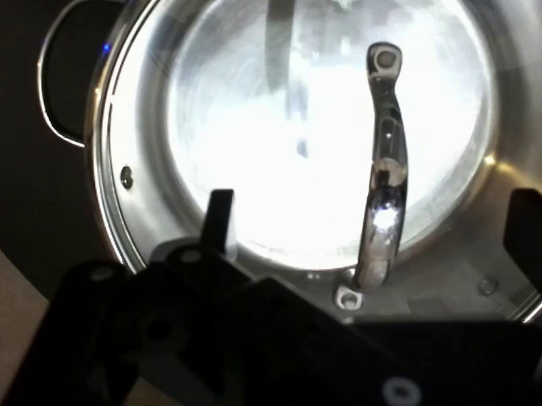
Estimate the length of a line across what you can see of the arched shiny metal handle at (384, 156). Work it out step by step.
Real span ≈ 9.6 cm
Opposite edges: (377, 287), (391, 44)
Apparent span = sqrt((391 - 377)^2 + (287 - 44)^2) = 243 px
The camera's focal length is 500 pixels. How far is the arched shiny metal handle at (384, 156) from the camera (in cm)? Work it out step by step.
Depth = focal length * real span / apparent span = 500 * 9.6 / 243 = 19.8 cm
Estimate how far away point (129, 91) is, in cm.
24.6
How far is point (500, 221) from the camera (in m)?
0.32
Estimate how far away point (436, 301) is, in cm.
31.5
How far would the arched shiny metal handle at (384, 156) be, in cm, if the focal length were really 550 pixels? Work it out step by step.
Depth = focal length * real span / apparent span = 550 * 9.6 / 243 = 21.7 cm
